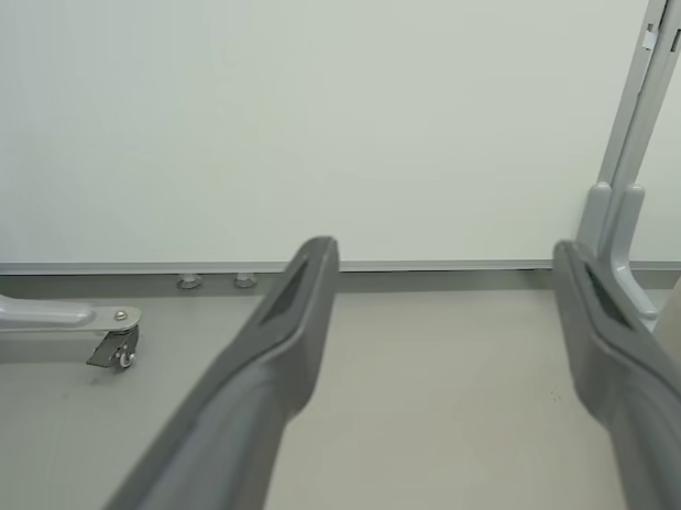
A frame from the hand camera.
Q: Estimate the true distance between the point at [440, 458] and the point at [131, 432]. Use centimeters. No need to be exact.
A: approx 39 cm
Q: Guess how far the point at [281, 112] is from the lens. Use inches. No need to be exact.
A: Around 31 in.
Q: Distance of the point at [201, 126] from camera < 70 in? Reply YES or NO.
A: YES
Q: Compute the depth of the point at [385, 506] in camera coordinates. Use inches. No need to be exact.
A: The camera is 25 in from the point at [385, 506].
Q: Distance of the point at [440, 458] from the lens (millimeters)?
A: Roughly 689 mm.
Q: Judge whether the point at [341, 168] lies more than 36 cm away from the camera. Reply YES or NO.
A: YES
